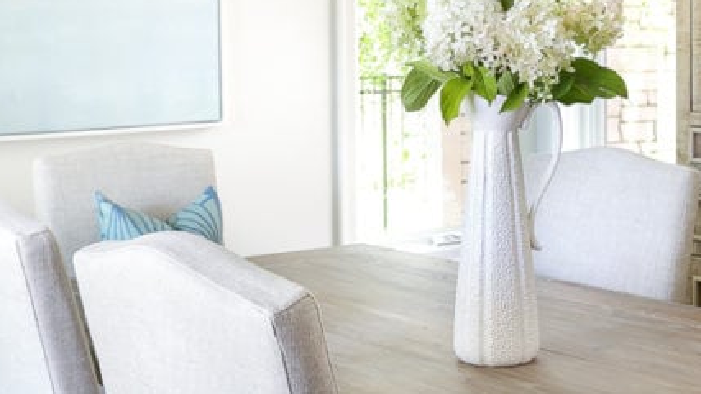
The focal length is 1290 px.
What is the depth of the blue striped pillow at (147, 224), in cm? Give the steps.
Opposite edges: (95, 215), (222, 215)
Physical size ≈ 31.9 cm
Apparent size = 222 - 95 = 127 px
Distance = focal length × physical size / apparent size = 1290 × 31.9 / 127 = 324.0 cm
